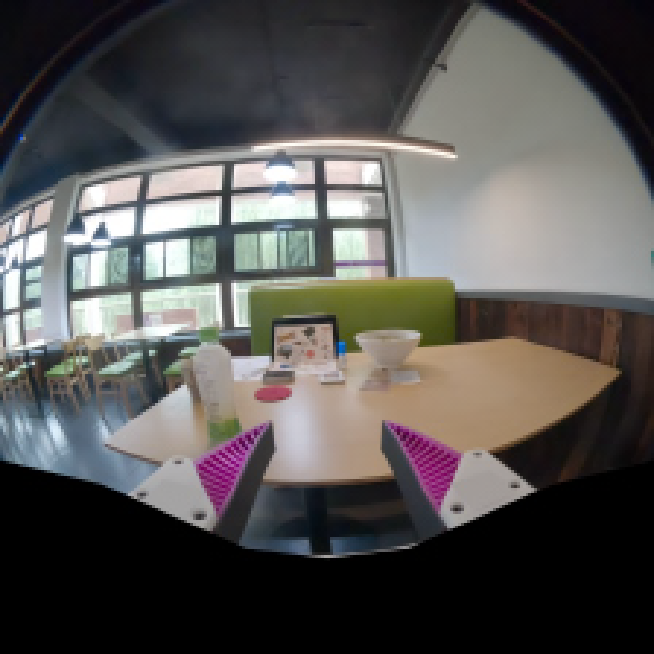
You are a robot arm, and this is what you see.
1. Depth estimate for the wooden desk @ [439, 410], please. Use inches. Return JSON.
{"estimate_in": 17.1}
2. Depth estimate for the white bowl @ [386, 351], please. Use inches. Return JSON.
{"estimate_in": 27.3}
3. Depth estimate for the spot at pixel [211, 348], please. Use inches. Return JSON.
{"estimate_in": 13.4}
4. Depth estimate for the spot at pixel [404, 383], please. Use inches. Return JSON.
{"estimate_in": 23.7}
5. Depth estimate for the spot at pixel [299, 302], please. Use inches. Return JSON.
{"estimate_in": 59.2}
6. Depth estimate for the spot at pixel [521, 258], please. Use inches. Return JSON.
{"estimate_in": 45.0}
